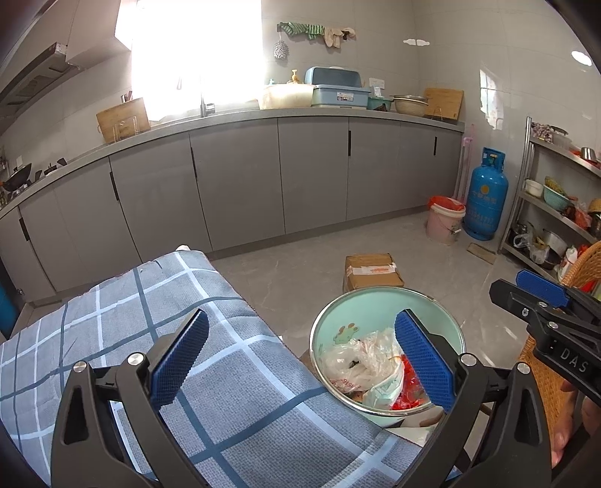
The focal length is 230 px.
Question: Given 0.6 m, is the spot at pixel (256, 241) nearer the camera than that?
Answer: No.

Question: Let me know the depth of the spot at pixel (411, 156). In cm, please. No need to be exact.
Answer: Estimated at 139 cm.

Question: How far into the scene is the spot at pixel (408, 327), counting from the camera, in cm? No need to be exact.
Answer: Estimated at 9 cm.

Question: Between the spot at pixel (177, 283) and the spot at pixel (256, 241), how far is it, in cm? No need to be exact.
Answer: About 92 cm.

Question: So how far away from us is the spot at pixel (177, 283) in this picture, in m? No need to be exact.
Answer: 0.37 m.

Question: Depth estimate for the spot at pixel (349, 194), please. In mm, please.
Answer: I'd estimate 1360 mm.

